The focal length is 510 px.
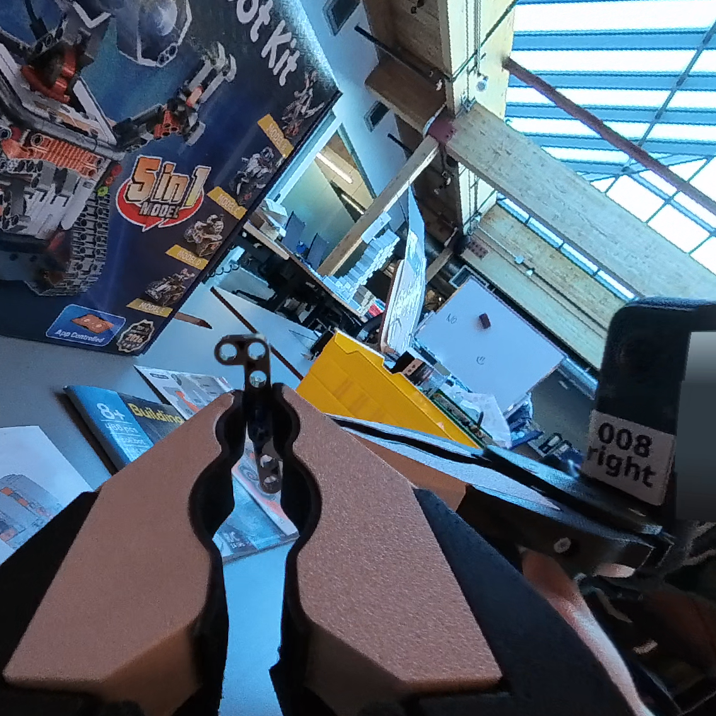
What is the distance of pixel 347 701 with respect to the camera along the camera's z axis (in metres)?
0.06

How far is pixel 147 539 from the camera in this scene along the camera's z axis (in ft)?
0.25

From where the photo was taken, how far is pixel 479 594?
75 millimetres

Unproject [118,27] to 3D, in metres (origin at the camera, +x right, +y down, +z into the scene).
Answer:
(-0.096, -0.125, 0.208)

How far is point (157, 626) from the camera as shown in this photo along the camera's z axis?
61 mm

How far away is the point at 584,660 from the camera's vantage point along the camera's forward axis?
0.07 metres

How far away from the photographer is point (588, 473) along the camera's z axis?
252 millimetres

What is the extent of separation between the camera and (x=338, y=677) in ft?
0.21

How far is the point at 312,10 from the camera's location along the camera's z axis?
5.59 meters

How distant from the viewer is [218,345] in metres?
0.14
